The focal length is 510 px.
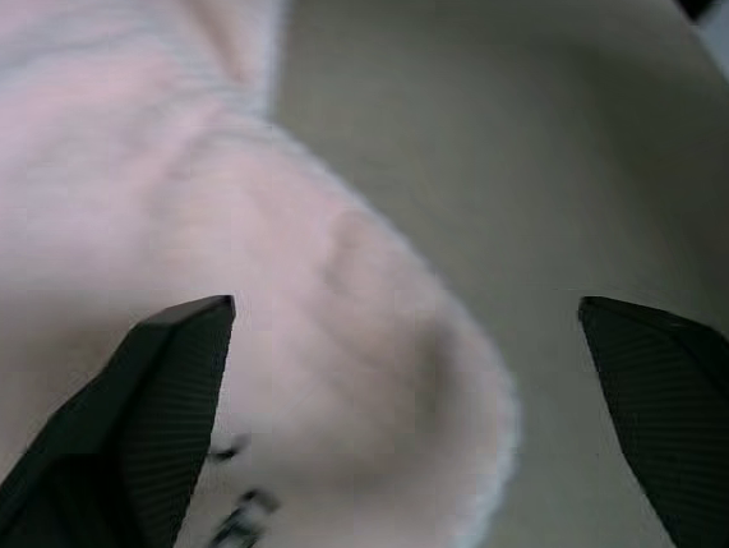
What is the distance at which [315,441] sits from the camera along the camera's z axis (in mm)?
111

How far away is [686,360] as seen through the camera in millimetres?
73

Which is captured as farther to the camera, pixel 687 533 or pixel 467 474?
pixel 467 474

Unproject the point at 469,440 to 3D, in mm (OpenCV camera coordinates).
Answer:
(24, 39, 117)

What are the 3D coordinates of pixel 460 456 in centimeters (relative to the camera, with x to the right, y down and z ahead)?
(2.2, 4.2, 11.5)

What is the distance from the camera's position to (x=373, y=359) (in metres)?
0.12

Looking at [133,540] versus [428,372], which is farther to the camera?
[428,372]

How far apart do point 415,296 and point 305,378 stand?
36 millimetres

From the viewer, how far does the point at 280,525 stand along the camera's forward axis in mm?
100

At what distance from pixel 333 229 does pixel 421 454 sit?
2.44 inches

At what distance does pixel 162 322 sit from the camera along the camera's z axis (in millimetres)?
78

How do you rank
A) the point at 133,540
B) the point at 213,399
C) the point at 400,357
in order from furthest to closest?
the point at 400,357
the point at 213,399
the point at 133,540

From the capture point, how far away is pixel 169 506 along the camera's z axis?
0.07m

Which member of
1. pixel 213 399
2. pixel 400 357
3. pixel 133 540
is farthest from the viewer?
pixel 400 357

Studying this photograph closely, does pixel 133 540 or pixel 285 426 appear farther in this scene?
pixel 285 426

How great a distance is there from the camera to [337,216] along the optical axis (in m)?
0.14

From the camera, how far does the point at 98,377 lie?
0.225 ft

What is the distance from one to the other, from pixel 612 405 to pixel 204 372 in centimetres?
7.4

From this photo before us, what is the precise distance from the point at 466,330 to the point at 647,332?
5.2 cm

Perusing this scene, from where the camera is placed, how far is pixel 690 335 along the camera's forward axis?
7.7 cm

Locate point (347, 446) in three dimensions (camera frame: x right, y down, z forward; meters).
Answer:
(-0.004, 0.038, 0.112)

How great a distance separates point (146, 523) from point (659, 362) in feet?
0.26

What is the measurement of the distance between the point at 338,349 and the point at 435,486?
3.8 cm
